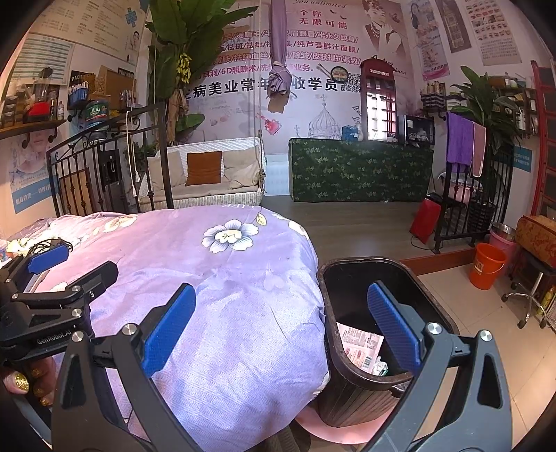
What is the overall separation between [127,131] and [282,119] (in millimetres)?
2043

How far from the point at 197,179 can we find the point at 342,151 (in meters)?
1.606

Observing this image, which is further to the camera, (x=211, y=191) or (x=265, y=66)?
(x=265, y=66)

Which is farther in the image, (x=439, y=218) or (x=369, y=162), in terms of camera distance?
(x=369, y=162)

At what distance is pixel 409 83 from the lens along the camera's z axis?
7.376 ft

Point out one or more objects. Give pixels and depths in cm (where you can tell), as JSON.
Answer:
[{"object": "orange bucket", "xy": [487, 266]}, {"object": "stool", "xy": [528, 296]}, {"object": "dark trash bin", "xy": [351, 379], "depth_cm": 19.7}]

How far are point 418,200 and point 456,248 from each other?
1.368 metres

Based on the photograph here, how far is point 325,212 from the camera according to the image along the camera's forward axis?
7.006 ft

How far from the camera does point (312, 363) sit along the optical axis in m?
0.223

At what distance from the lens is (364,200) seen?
245.2 cm

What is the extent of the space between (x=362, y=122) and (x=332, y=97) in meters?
0.523

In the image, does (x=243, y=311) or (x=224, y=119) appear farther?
(x=224, y=119)

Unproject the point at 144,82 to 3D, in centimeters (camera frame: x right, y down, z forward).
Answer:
(-182.9, -189.7, 191.6)

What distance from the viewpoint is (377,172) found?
234.7cm

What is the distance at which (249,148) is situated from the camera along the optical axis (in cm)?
193.9

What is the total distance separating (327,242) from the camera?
1.549 metres

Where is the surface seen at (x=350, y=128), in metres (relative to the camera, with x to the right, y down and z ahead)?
(0.882, -1.249, 2.459)

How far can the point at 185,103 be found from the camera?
195.1 centimetres
